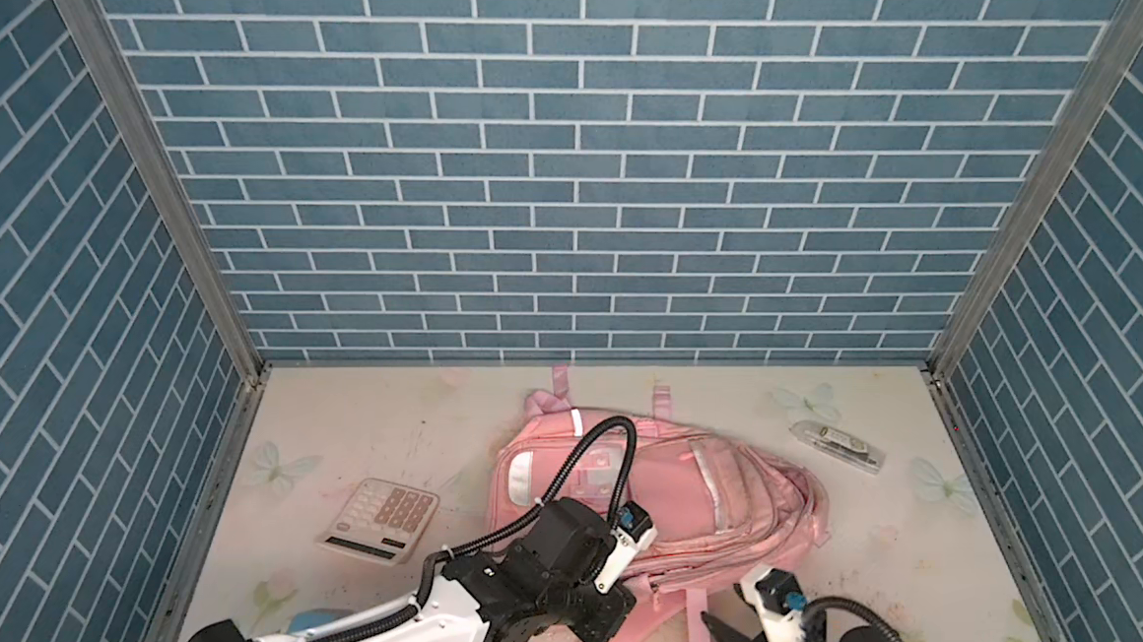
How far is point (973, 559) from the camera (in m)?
1.015
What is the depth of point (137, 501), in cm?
95.4
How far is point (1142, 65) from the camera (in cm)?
85.3
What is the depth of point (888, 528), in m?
1.036
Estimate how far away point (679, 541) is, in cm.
85.9
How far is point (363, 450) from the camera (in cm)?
111.5
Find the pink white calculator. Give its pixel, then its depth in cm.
(380, 520), 101.1 cm
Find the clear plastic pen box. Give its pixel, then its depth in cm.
(847, 447), 111.4 cm
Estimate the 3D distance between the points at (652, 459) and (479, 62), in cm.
55.7
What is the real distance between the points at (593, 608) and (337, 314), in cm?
71.7
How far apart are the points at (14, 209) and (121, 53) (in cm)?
26.4
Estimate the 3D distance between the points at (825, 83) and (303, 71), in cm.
64.7
